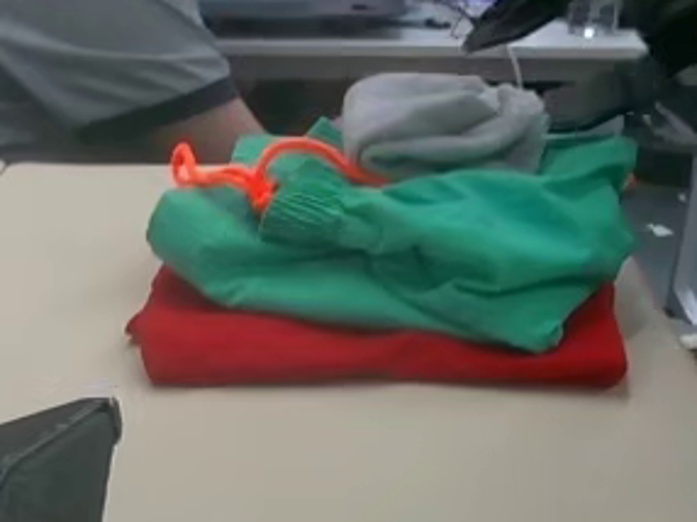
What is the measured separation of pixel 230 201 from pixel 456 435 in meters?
0.160

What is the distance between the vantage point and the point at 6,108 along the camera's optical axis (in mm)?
884

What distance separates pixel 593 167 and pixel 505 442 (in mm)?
162

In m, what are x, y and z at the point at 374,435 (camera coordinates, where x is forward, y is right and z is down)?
(0.373, 0.010, 0.069)

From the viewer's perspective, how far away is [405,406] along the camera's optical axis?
0.395 meters

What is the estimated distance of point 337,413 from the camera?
38.9cm

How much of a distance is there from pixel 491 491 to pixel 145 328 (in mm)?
165

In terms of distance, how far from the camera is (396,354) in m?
0.406

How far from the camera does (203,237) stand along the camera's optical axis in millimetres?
425

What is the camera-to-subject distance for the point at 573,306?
408 mm

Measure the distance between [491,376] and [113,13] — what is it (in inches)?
22.80

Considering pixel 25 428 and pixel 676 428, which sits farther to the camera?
pixel 676 428

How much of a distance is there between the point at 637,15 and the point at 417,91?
0.362ft

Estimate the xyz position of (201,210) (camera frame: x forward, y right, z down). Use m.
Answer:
(0.438, -0.067, -0.022)

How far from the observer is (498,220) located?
1.428 feet

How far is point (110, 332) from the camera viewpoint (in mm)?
458

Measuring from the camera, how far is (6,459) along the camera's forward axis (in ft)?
0.242

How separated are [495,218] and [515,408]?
9.2 cm

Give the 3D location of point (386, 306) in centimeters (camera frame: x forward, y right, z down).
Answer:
(42.0, 1.6, 2.1)
